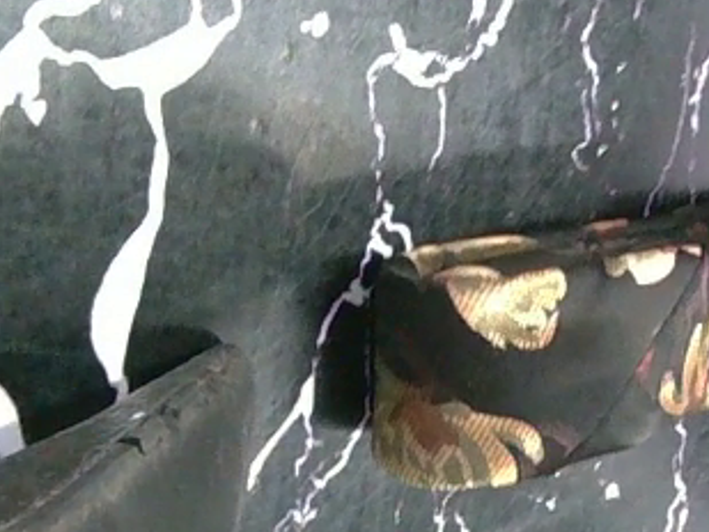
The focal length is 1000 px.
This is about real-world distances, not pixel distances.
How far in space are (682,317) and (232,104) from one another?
3.25 inches

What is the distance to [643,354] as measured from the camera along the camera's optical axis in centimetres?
16.1

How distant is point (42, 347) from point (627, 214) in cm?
12.5

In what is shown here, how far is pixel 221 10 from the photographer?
0.439ft

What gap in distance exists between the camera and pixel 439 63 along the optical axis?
6.31 inches

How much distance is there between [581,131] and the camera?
18.9 centimetres

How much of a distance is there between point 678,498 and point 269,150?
0.592 feet

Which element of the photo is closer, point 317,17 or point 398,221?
point 317,17

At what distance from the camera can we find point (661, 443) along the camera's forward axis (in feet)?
0.83

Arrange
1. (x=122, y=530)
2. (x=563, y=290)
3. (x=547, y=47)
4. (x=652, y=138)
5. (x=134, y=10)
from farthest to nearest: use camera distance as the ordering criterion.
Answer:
(x=652, y=138)
(x=547, y=47)
(x=563, y=290)
(x=134, y=10)
(x=122, y=530)

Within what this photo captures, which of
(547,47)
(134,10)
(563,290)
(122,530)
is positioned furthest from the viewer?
(547,47)

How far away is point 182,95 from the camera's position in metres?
0.14

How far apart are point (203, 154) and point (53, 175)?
0.02m

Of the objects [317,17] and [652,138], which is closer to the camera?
[317,17]

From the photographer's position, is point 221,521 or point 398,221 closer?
point 221,521

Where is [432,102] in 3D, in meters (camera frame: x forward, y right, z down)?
(0.162, 0.013, -0.027)

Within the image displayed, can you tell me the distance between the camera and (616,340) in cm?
15.7

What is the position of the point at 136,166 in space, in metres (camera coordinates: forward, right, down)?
(0.134, -0.028, -0.013)

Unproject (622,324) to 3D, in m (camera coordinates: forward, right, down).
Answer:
(0.157, 0.044, 0.010)

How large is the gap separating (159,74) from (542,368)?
0.07m

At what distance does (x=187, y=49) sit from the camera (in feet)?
0.44

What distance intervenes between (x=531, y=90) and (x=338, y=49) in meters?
0.04

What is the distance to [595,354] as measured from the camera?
0.16 metres
